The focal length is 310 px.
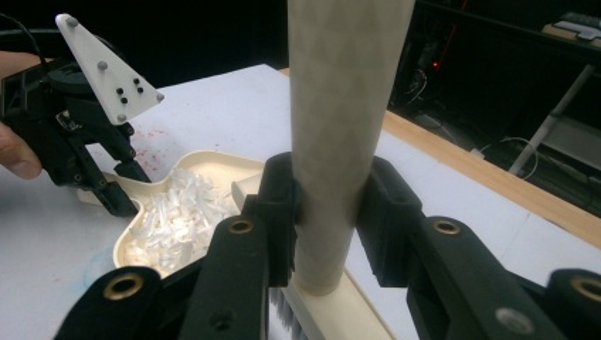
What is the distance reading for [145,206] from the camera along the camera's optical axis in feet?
0.992

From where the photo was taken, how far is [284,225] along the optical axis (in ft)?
0.253

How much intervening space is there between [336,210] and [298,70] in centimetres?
4.2

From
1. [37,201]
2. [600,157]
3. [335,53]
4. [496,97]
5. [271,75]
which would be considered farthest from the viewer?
[496,97]

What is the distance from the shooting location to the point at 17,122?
22.4 cm

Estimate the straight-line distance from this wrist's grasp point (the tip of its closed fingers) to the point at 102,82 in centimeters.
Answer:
20.4

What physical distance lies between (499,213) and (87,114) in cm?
43.0

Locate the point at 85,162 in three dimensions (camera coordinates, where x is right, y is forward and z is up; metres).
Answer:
(-0.181, 0.259, 0.006)

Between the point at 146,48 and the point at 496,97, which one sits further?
the point at 496,97

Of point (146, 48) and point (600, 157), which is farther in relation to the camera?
point (600, 157)

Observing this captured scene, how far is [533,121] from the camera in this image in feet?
4.648

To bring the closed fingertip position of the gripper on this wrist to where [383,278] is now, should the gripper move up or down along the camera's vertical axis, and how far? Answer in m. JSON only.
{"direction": "down", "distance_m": 0.023}

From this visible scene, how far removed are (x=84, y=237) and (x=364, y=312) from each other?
10.28 inches

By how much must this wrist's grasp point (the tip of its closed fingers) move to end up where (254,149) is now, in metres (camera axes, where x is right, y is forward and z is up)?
(-0.068, 0.288, 0.033)

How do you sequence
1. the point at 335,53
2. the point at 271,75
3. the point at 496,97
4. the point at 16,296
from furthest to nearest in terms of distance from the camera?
the point at 496,97
the point at 271,75
the point at 16,296
the point at 335,53

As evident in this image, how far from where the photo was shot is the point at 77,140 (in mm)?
253

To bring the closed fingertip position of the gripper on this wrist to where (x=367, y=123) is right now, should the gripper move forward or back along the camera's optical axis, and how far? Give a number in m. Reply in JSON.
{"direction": "back", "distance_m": 0.040}

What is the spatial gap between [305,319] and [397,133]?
422mm

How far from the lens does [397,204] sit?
7.5 centimetres

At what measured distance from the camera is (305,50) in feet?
0.207

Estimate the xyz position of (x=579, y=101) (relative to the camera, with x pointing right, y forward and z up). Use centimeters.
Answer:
(114.8, 126.0, 28.2)

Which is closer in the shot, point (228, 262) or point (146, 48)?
point (228, 262)

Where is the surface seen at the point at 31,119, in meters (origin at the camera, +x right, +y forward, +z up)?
(-0.197, 0.224, 0.037)

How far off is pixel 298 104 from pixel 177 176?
282mm

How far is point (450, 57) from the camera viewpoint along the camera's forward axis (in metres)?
1.741

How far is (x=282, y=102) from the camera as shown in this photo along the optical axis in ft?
1.677

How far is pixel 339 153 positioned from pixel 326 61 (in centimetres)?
2.3
